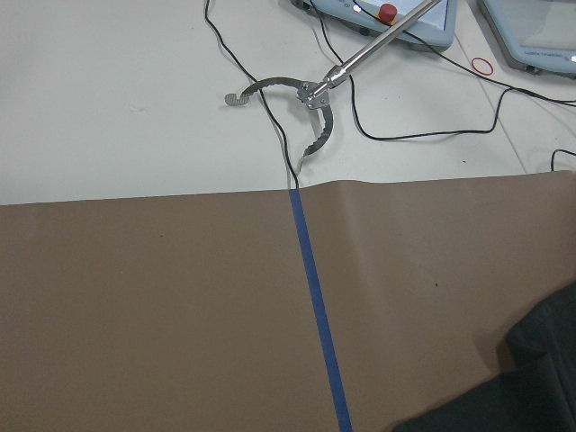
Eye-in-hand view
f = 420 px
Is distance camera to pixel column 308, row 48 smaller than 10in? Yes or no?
no
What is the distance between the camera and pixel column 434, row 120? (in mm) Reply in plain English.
From where the picture was taken, pixel column 434, row 120 is about 660mm away.
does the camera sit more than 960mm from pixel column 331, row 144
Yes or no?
no
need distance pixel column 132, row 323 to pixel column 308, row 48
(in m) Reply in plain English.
Taking depth into account, pixel column 132, row 323 and pixel column 308, row 48 are 0.523m apart.
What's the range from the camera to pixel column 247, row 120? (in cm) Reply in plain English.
The camera sees pixel column 247, row 120 at a depth of 58.4cm.
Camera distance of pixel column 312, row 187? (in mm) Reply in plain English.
The range from the camera to pixel column 312, row 187 is 420mm.
